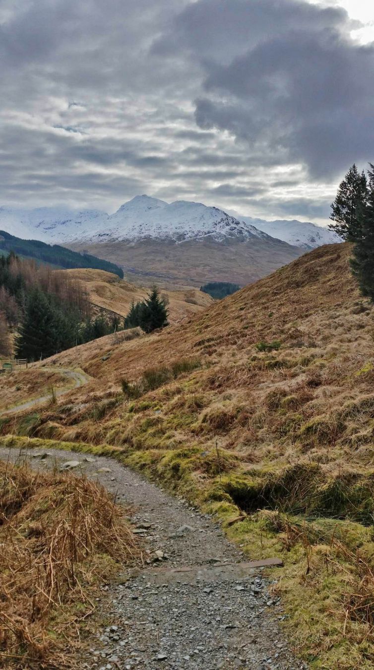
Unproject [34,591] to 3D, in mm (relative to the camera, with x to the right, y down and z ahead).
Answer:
(-2126, 3578, 5574)

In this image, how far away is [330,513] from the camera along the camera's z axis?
794 centimetres

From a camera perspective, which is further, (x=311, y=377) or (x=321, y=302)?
(x=321, y=302)

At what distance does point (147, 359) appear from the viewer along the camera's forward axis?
104ft

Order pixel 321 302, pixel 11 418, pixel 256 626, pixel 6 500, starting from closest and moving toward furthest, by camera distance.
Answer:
pixel 256 626 → pixel 6 500 → pixel 11 418 → pixel 321 302

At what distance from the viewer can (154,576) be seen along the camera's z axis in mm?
6551

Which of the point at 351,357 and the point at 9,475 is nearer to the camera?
the point at 9,475

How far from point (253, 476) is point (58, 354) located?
5539 cm

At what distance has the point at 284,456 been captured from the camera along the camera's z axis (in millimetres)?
10062

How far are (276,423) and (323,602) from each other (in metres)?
6.66

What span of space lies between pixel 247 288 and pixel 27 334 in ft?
146

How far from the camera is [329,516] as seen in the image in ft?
25.7

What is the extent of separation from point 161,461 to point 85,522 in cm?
482

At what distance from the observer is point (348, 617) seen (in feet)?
16.4

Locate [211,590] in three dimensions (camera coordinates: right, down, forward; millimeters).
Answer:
(373, 3881, 6070)

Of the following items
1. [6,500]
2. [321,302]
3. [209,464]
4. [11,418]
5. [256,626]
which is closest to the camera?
[256,626]

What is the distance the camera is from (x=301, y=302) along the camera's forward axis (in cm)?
3216

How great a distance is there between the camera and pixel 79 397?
23.6 m

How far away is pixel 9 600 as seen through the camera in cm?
534

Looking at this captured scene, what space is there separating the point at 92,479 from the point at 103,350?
40288 millimetres

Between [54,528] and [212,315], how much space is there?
35.8 meters

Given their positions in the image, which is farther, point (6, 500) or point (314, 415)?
point (314, 415)

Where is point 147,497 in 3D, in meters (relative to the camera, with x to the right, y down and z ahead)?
(-1.02, 4.13, 10.20)
